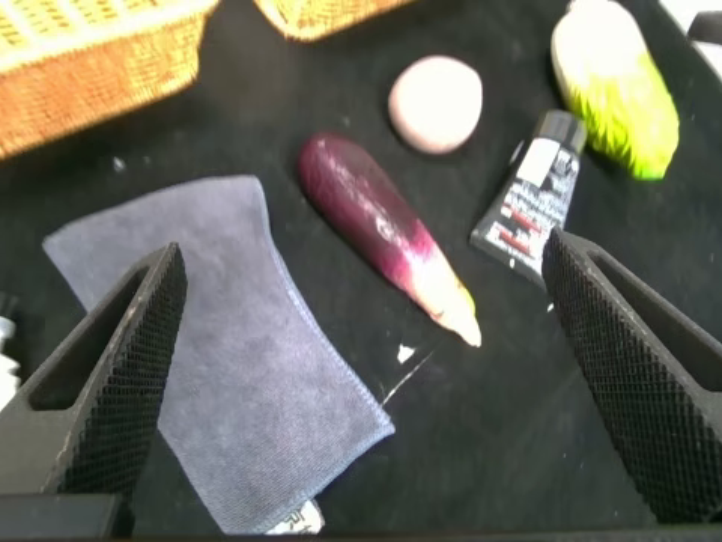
What's the purple vegetable at (345, 182)'s width? No need to be exact. Reply in plain English.
A grasp on the purple vegetable at (345, 182) requires a jaw opening of about 39 mm.
what length is the purple vegetable at (345, 182)
No need to be exact. Reply in plain English.
The longest measurement of the purple vegetable at (345, 182) is around 170 mm.
As seen in the photo, which lies farther from the camera: the purple vegetable at (345, 182) or the grey towel at (271, 414)? Reply in plain English.
Between the purple vegetable at (345, 182) and the grey towel at (271, 414), the greater distance from the camera belongs to the purple vegetable.
What's the as-the-crow-flies distance from the grey towel at (271, 414) to the purple vegetable at (345, 182)? No need to be exact. Reply in plain English.
Going straight from the grey towel at (271, 414) to the purple vegetable at (345, 182) covers 140 mm.
